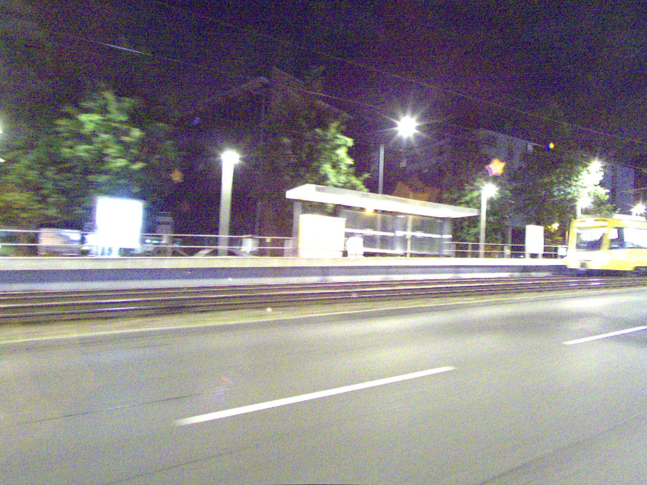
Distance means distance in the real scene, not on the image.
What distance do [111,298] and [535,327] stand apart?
9.23 m

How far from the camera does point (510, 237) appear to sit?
77.0 m

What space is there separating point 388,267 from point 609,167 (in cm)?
8102

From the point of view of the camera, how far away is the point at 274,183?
32459 millimetres

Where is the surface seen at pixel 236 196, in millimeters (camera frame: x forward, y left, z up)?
(50246, 10977, 5546)

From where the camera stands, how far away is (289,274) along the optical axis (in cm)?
1727

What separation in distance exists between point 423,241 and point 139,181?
3337 centimetres

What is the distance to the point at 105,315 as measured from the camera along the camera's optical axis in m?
8.11

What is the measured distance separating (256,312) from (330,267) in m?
10.2

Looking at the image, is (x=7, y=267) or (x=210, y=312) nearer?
(x=210, y=312)

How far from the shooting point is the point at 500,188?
132ft

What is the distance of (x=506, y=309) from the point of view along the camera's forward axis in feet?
29.6

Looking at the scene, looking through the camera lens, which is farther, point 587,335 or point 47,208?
point 47,208

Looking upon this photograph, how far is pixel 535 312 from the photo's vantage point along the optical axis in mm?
8846

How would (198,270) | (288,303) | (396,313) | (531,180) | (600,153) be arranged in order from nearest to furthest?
(396,313), (288,303), (198,270), (531,180), (600,153)

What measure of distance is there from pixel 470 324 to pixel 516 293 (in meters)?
5.91

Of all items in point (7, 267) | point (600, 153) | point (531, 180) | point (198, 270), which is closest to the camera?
point (7, 267)

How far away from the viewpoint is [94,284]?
1365cm

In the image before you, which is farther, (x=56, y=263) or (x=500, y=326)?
(x=56, y=263)

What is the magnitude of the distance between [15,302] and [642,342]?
12088 millimetres

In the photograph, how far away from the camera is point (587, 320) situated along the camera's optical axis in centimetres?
814

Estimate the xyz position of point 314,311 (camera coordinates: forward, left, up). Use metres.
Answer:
(7.57, 0.17, -1.26)

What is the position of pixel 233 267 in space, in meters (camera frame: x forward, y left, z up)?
(16.09, 3.66, -0.99)
